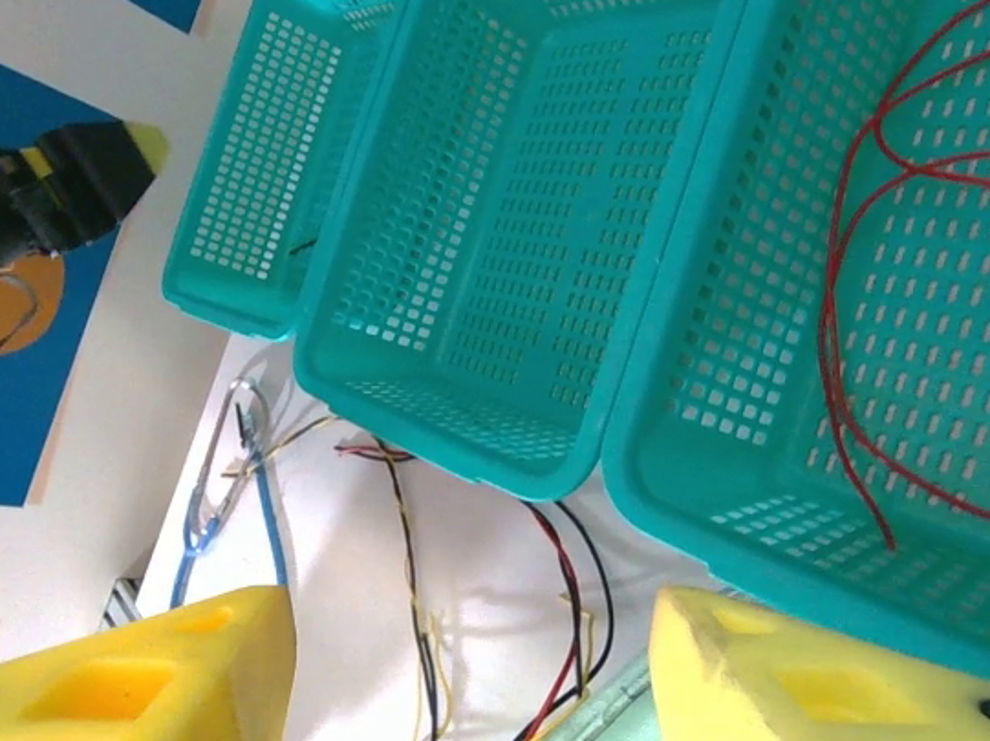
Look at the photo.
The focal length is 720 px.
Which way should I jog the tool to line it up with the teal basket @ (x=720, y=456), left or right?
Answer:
Right.
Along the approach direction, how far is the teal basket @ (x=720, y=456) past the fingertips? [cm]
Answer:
Around 21.5 cm.
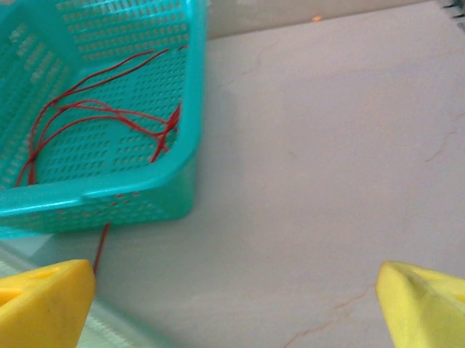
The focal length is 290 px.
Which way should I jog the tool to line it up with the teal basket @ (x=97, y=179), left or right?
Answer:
Left.
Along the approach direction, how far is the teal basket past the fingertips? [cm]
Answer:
Around 6.5 cm.
